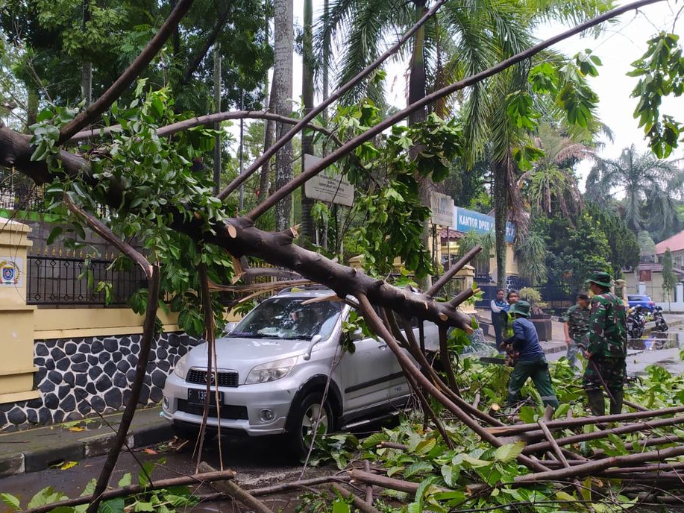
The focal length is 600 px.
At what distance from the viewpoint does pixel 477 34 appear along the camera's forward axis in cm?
1181

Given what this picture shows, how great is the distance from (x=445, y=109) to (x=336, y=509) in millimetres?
11054

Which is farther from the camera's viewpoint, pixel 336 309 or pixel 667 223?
pixel 667 223

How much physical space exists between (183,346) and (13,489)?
437 cm

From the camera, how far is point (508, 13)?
12.1 metres

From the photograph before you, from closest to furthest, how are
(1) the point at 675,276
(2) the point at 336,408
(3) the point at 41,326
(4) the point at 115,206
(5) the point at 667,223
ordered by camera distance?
1. (4) the point at 115,206
2. (2) the point at 336,408
3. (3) the point at 41,326
4. (1) the point at 675,276
5. (5) the point at 667,223

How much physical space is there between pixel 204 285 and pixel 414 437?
95.9 inches

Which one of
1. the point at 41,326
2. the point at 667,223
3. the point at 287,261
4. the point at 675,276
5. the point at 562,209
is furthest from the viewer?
the point at 667,223

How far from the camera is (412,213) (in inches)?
182

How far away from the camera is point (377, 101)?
13.8m

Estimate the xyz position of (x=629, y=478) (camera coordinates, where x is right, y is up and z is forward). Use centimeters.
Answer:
(184, -143, 398)

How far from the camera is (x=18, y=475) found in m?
5.67

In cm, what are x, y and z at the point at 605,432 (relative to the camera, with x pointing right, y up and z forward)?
(175, -118, 411)

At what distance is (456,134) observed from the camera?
4.37 m

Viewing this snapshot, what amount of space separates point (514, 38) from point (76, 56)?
917 cm

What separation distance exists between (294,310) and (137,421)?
244 cm

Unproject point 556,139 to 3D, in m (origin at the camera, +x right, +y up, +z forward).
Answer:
(10.98, 6.02, 31.41)

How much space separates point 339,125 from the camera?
4.63 m

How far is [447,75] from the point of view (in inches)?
511

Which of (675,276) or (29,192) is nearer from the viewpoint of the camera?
(29,192)

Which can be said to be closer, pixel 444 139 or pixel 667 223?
pixel 444 139

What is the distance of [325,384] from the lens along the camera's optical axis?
618cm

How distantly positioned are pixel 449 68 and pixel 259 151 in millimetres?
16975
